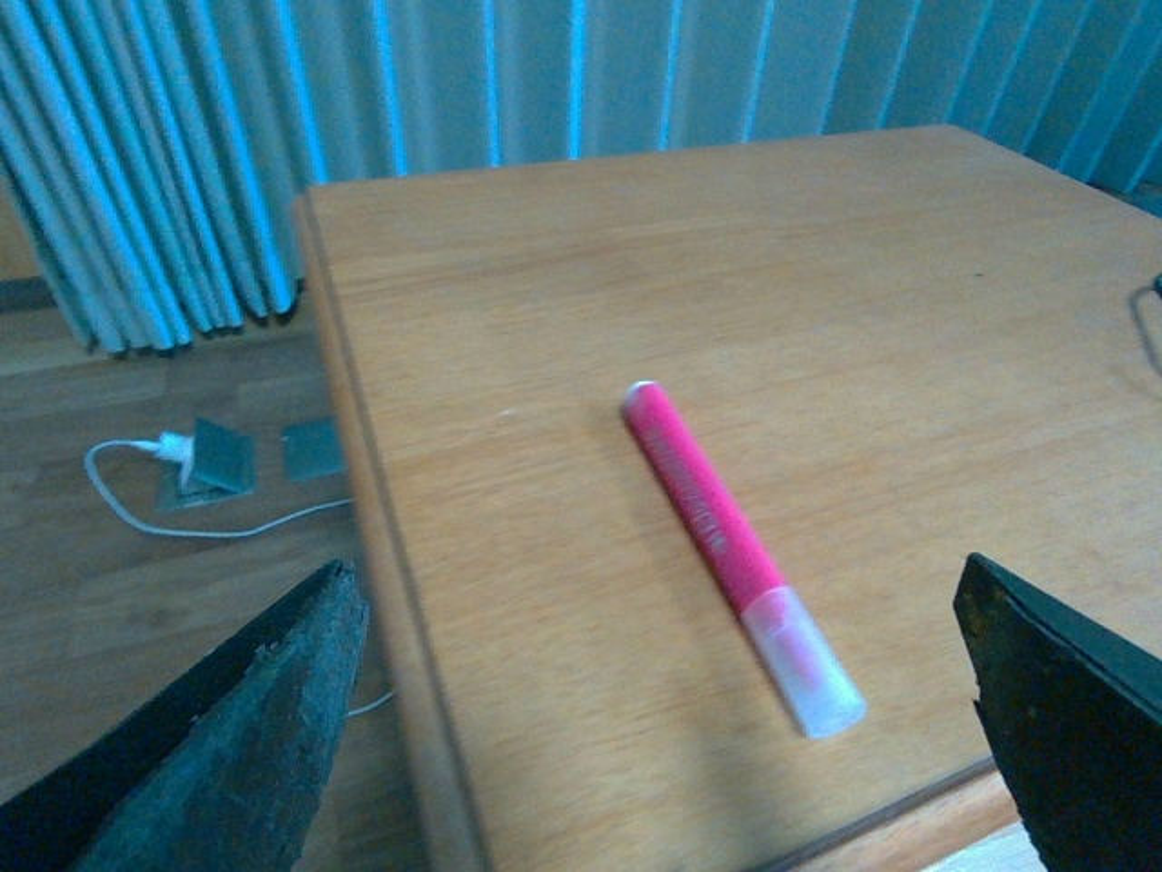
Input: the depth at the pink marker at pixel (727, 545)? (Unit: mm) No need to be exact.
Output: Roughly 211 millimeters
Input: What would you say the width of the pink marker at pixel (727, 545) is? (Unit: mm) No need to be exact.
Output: Roughly 16 millimeters
